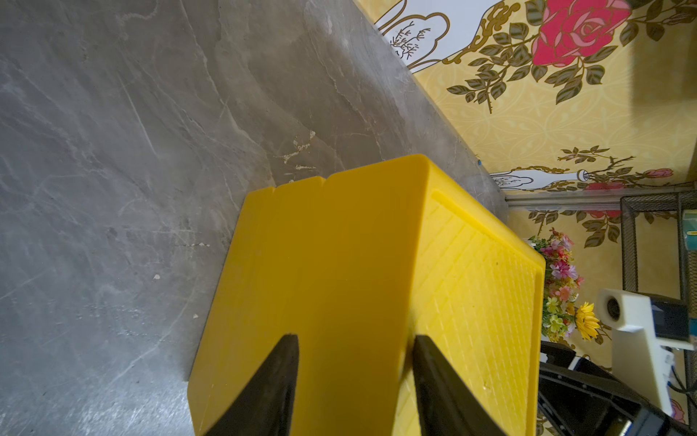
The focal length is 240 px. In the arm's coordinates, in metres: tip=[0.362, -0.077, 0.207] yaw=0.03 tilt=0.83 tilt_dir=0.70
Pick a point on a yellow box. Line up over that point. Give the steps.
Yellow box: pixel (369, 256)
Spot straight below the gripper: (350, 349)
Error right in the picture ≈ 0.009 m
Error up in the picture ≈ 0.033 m
Picture right, in the arm's axes = (cos(yaw), sin(yaw)) = (cos(0.03), sin(0.03)) = (1.000, 0.030)
Picture up, in the arm's axes = (-sin(yaw), cos(yaw)) = (-0.030, 1.000)
Move = error right · picture right + error up · picture up = 0.009 · (1.000, 0.030) + 0.033 · (-0.030, 1.000) = (0.008, 0.033) m
Target = tip + move = (0.362, -0.077) + (0.008, 0.033) = (0.370, -0.044) m
Length of the move = √(0.008² + 0.033²) = 0.034 m
Lined up to begin with (within 0.02 m)? 0.034 ≥ 0.02, so no
